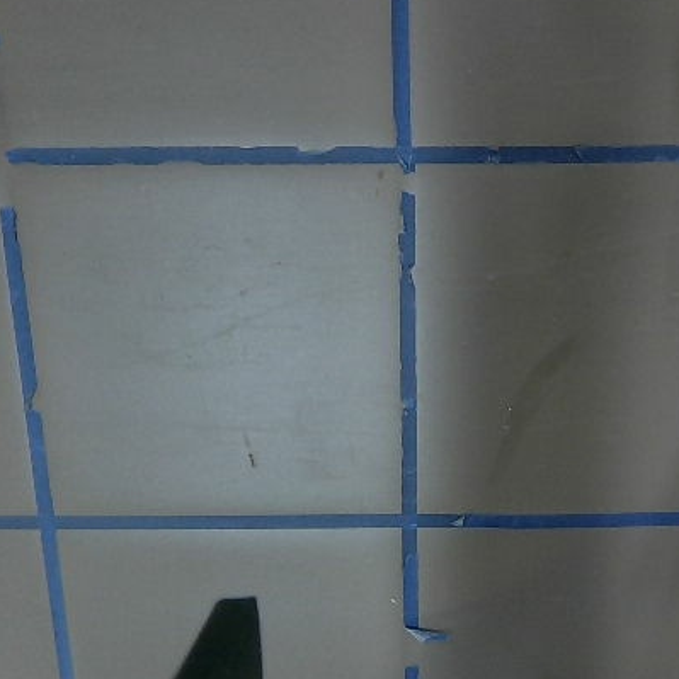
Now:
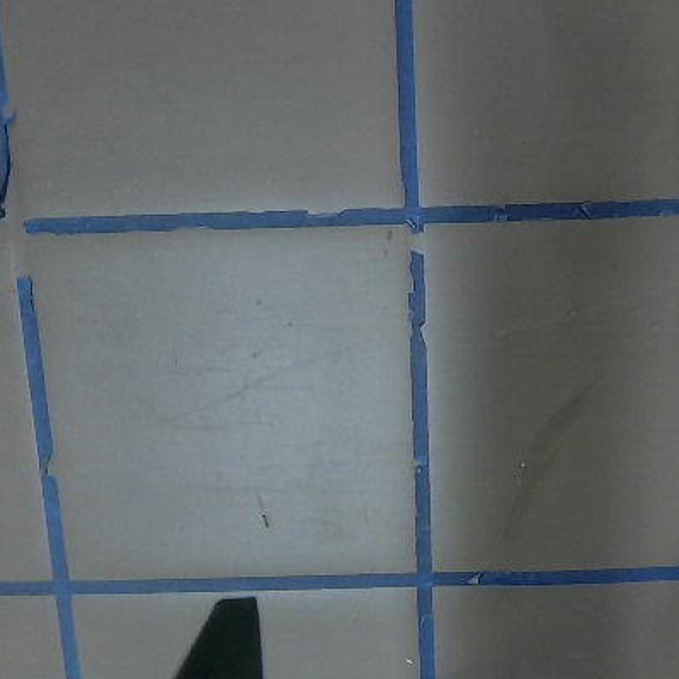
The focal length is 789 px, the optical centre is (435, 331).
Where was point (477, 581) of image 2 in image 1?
[461, 523]
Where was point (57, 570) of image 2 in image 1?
[41, 506]
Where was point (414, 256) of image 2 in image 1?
[405, 196]
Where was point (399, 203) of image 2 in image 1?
[390, 142]
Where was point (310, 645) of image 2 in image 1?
[294, 584]
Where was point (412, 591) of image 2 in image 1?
[397, 532]
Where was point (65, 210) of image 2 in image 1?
[50, 140]
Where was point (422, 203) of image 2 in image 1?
[415, 143]
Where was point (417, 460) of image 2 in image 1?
[404, 402]
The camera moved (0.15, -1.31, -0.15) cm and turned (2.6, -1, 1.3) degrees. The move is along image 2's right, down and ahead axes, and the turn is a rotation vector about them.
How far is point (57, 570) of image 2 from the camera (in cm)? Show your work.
Same point in image 1: (41, 506)
Lens distortion: small
With the camera's turn undone = (41, 506) rotated by (-2.6, 1, -1.3) degrees = (58, 551)
Parallax in y = 551 − 570 = -19 px
Pixels from centre = 551 − 331 = 220 px
Depth = (focal length × move down − pixels from centre × move ahead) / parallax = (789 × (-1.31) − 220 × (-0.15)) / (-19) = (-1033.59 − (-33)) / (-19) = -1000.59 / (-19) = 52.7 cm
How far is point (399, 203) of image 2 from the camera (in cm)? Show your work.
Same point in image 1: (390, 142)
Lens distortion: small
With the camera's turn undone = (390, 142) rotated by (-2.6, 1, -1.3) degrees = (400, 181)
Parallax in y = 181 − 203 = -22 px
Pixels from centre = 181 − 331 = -150 px
Depth = (focal length × move down − pixels from centre × move ahead) / parallax = (789 × (-1.31) − (-150) × (-0.15)) / (-22) = (-1033.59 − 22.5) / (-22) = -1056.09 / (-22) = 48.0 cm
